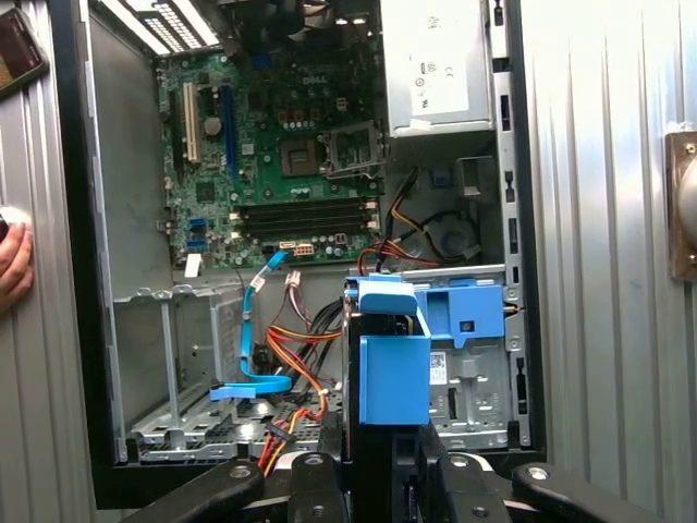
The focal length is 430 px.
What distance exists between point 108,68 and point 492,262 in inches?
15.77

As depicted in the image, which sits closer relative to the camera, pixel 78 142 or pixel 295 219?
pixel 78 142

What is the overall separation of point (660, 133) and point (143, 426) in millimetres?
606

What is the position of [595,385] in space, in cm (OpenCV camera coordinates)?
(28.0, 13.4, 48.5)

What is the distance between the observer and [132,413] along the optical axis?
37.2cm

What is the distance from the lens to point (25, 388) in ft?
1.729

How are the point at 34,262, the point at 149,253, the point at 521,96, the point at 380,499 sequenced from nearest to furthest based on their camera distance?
the point at 380,499 < the point at 521,96 < the point at 149,253 < the point at 34,262

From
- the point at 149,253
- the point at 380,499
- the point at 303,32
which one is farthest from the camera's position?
the point at 149,253

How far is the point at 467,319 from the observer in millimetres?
322

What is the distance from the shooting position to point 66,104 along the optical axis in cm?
33.3

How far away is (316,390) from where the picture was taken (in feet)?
1.369

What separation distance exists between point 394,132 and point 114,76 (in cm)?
28.6

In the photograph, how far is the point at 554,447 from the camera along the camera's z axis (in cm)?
49.1

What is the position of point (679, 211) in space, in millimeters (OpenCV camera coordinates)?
(358, -60, 462)

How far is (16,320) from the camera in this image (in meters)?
0.524

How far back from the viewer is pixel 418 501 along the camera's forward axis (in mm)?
123

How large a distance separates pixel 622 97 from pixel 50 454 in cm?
79.8

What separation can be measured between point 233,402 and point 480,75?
351 mm

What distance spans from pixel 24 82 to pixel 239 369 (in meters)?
0.439

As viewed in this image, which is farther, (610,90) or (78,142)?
(610,90)

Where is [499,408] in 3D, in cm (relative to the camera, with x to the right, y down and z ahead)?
(11.6, 10.8, 33.1)

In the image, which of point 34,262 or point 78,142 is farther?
point 34,262

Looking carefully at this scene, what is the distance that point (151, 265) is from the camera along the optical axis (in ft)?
1.492
